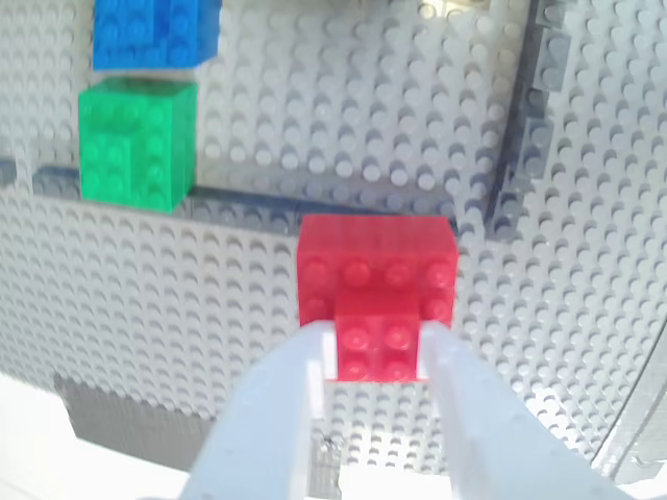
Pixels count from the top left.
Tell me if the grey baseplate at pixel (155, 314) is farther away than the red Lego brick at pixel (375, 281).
Yes.

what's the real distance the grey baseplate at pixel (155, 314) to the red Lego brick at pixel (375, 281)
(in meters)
0.113 m.

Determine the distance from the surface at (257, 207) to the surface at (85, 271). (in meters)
0.083 m.

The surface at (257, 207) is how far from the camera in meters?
0.165 m.

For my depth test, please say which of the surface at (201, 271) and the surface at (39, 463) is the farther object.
The surface at (39, 463).

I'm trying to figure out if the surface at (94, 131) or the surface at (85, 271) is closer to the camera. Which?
The surface at (94, 131).

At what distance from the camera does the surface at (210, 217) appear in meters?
0.167 m.

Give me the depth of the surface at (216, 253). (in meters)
0.185 m.

